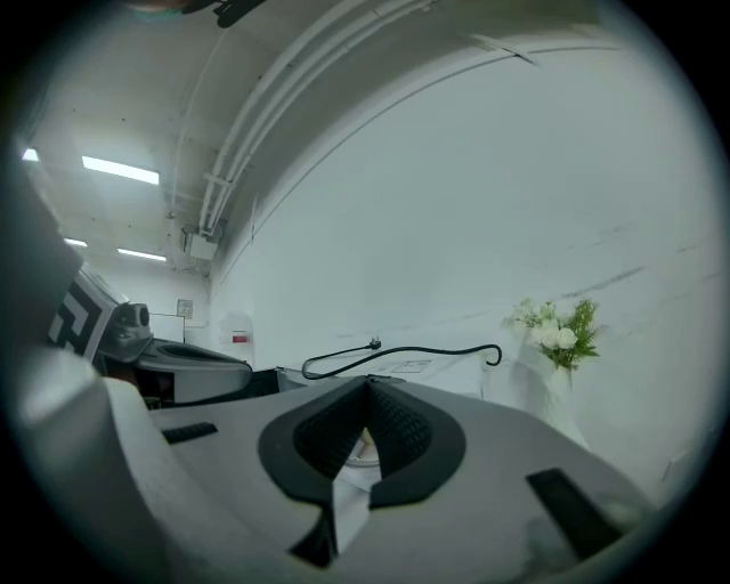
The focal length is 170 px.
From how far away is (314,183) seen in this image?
41.32 inches

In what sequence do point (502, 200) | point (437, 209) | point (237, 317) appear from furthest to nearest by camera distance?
point (237, 317) > point (437, 209) > point (502, 200)

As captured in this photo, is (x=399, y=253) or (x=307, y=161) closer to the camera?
(x=399, y=253)

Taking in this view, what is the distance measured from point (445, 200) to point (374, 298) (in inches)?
17.08

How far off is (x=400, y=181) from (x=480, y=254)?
43.4 cm

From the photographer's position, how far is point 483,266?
0.43 meters

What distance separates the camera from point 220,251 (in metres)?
3.02

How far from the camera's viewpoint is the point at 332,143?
993 millimetres

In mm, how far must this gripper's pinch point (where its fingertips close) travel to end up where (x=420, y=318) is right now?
468

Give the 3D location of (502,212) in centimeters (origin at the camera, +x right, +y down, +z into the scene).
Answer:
(40.5, -22.7, 40.3)

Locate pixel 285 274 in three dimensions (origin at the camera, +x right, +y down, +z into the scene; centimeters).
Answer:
(-54.1, -10.6, 111.8)

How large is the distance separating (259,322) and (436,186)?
5.110 ft

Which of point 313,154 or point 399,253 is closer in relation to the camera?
point 399,253

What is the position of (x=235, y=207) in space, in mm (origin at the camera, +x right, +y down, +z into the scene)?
(-2476, -1589, 2666)

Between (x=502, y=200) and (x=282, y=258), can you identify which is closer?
(x=502, y=200)

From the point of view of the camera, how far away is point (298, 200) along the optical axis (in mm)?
1150

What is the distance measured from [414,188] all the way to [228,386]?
0.74m

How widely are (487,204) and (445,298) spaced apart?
1.053 ft

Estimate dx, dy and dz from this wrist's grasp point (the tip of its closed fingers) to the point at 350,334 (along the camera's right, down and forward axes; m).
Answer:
(-0.051, 0.136, 0.599)

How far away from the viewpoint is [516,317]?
0.36 metres

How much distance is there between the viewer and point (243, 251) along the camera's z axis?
187.7 cm

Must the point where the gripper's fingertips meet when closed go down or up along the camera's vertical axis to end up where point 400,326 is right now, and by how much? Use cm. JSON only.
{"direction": "down", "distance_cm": 7.4}

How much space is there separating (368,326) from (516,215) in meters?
0.62

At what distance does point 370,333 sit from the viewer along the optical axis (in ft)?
2.12

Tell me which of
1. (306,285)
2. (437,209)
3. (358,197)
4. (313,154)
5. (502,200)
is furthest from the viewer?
(313,154)

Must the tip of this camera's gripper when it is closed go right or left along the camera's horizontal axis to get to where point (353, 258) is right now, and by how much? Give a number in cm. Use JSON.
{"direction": "left", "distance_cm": 4.4}

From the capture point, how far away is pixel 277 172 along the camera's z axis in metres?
1.57
